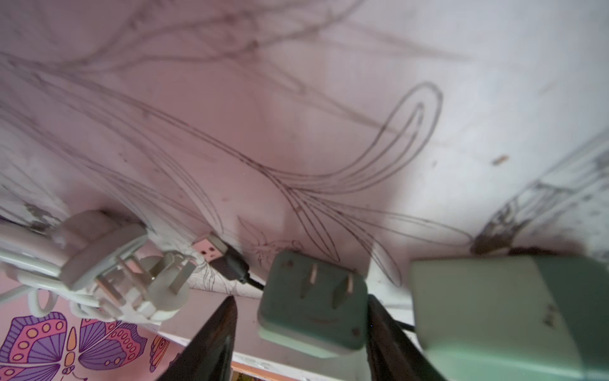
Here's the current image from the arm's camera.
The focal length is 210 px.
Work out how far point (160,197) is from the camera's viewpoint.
Around 9.0 centimeters.
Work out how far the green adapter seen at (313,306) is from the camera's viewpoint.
Around 8.5 centimeters.
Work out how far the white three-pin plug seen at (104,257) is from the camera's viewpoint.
Around 8.9 centimeters.
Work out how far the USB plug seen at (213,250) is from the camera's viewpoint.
Around 10.3 centimeters.
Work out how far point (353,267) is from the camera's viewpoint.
Around 9.2 centimeters.
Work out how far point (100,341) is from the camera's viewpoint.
Around 47.2 centimeters.
